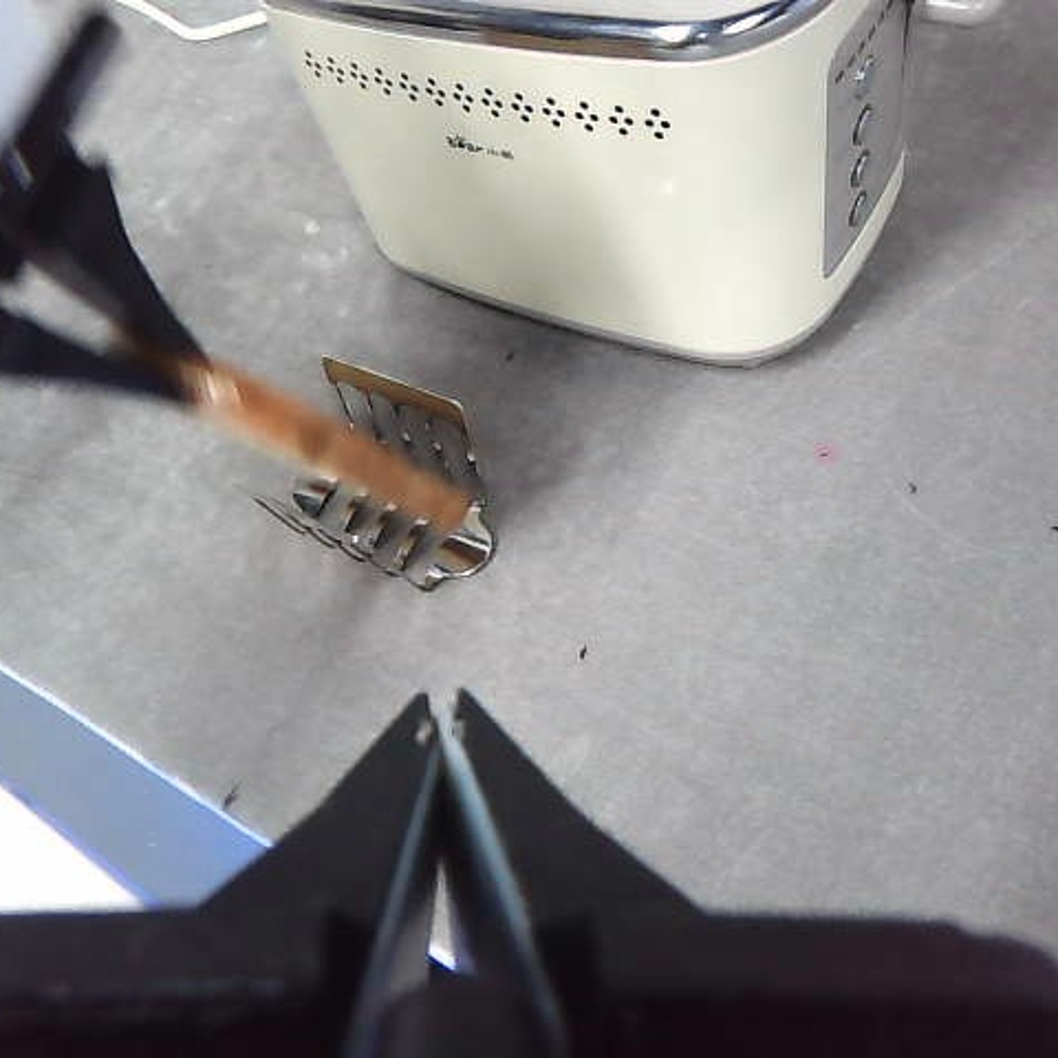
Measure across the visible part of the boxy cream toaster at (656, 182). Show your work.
Physical size: about 24.8 cm
Endpoints: (347, 182), (902, 182)
Size in pixels = 902 - 347 = 555 px
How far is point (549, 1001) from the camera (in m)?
0.069
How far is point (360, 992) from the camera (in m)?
0.071
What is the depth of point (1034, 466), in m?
0.392
